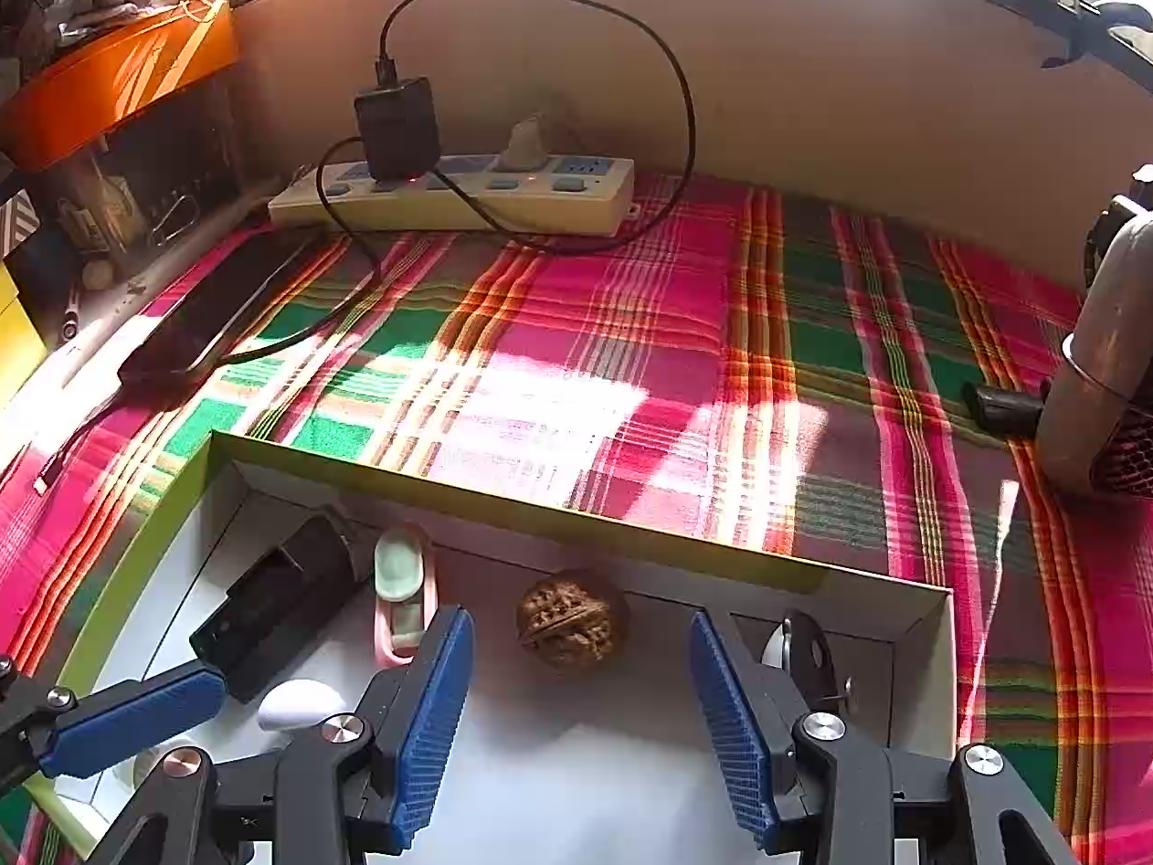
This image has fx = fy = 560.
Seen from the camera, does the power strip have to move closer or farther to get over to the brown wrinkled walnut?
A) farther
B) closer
B
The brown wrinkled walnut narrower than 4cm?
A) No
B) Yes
B
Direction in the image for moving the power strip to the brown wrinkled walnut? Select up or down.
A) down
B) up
A
